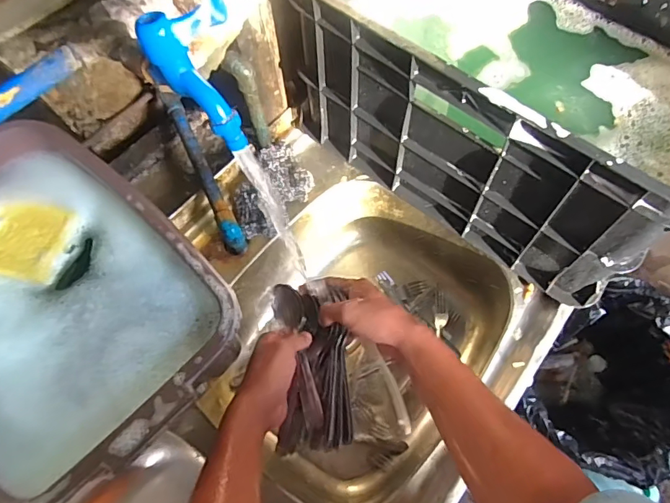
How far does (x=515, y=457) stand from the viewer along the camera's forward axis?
1.358 feet

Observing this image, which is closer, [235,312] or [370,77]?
[235,312]

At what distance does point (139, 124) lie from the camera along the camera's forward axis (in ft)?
2.568

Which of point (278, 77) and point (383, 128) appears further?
point (278, 77)

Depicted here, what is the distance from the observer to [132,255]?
0.486 meters

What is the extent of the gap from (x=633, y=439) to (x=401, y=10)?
2.864 ft

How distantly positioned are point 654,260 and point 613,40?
981 millimetres

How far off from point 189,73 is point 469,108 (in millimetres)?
263

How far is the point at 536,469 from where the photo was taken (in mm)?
402

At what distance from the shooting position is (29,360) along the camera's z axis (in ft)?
1.489

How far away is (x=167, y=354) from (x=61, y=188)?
0.695ft

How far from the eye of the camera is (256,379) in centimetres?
49.6

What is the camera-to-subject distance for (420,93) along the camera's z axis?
499 mm

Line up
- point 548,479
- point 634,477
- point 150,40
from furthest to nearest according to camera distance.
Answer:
point 634,477 → point 548,479 → point 150,40

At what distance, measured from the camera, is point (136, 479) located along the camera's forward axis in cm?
68.7

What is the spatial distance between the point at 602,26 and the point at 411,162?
0.333 m

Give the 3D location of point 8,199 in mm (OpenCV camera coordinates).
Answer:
(-319, -53, 507)

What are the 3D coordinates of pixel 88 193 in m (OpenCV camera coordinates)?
(-0.247, -0.060, 0.510)

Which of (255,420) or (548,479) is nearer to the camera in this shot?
(548,479)

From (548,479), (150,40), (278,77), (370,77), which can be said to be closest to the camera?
(150,40)

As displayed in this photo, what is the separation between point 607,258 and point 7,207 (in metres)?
0.622

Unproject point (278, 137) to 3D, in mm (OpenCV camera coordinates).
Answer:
(-82, -175, 722)

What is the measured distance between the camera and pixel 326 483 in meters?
0.650
